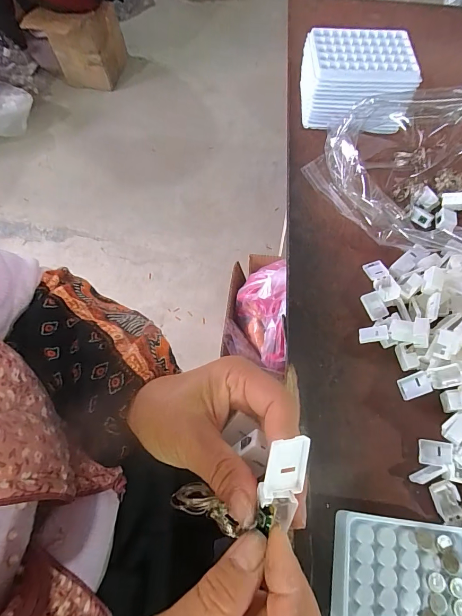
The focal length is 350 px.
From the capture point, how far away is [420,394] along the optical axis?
0.30m

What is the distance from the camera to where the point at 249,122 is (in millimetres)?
1583

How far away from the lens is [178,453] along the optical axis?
0.639ft

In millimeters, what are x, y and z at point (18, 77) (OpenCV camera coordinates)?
(-874, -969, 1579)

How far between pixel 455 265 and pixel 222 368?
0.27 m

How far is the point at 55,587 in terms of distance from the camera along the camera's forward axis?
0.959ft

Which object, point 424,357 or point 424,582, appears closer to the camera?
point 424,582

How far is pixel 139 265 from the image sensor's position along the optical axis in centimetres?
122.4

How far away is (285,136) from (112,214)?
77.0 centimetres

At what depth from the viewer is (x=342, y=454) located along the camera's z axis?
0.29 metres

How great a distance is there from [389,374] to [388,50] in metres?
0.39

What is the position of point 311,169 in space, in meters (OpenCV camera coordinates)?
(0.090, -0.151, 0.374)

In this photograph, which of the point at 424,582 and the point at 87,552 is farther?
the point at 87,552

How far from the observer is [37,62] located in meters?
1.65

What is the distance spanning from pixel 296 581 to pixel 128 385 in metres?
0.15

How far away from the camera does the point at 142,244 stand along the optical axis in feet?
4.17

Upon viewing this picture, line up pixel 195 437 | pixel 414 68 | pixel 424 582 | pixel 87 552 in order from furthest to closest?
pixel 414 68 → pixel 87 552 → pixel 424 582 → pixel 195 437

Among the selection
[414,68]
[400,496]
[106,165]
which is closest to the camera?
[400,496]

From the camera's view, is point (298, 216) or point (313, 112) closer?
point (298, 216)

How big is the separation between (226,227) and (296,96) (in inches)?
32.20

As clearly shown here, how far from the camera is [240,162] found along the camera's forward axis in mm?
1442

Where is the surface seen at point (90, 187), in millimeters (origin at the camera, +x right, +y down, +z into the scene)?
(-520, -461, 1398)

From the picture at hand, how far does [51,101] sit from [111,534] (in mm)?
1754
